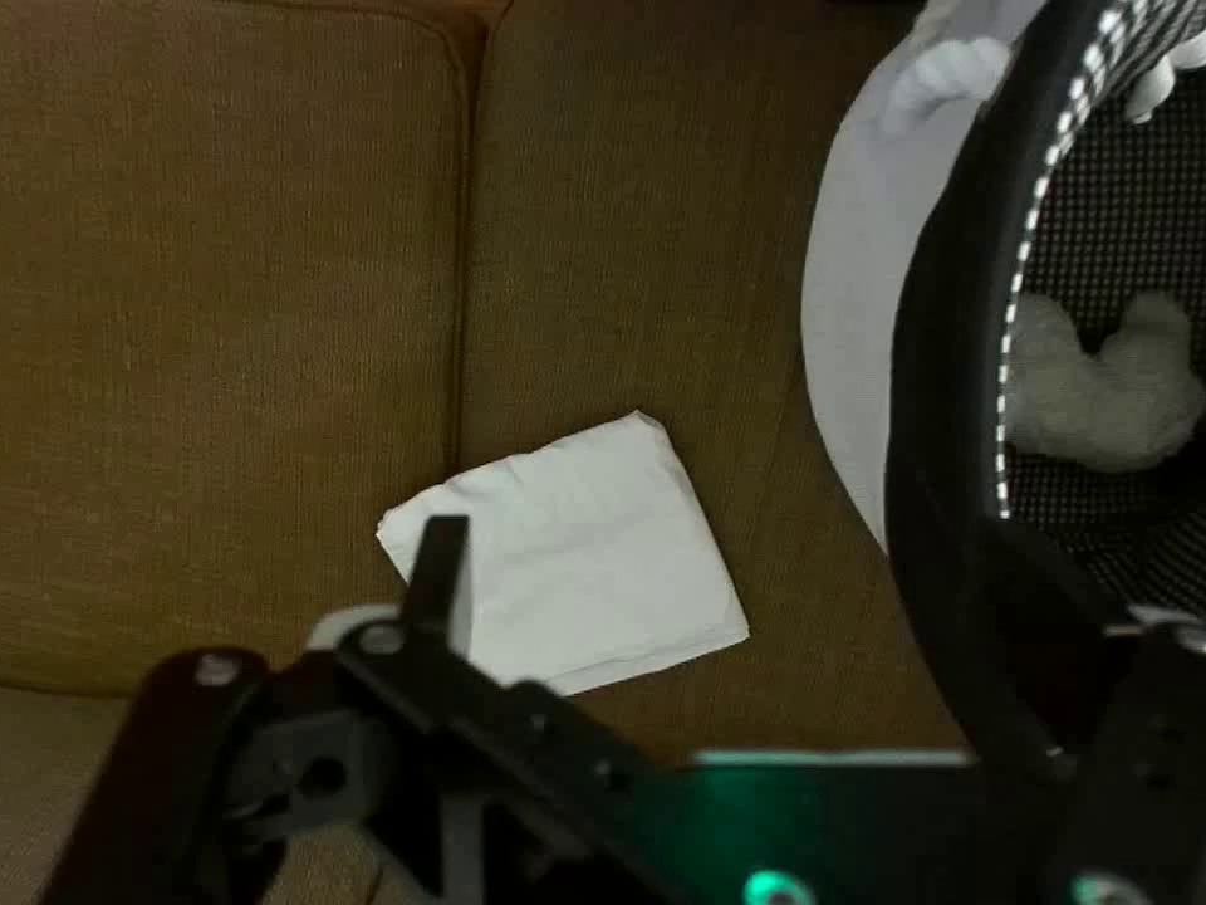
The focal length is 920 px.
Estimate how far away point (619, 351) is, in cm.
68.1
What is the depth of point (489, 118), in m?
0.672
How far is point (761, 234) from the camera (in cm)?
64.4
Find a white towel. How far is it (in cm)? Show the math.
Position in the image: (603, 592)
Endpoints: (518, 455), (599, 685)
Apparent size = √((599 - 518)² + (685 - 455)²) = 244 px
Actual size ≈ 19.5 cm
Depth = focal length × actual size / apparent size = 920 × 19.5 / 244 = 73.5 cm
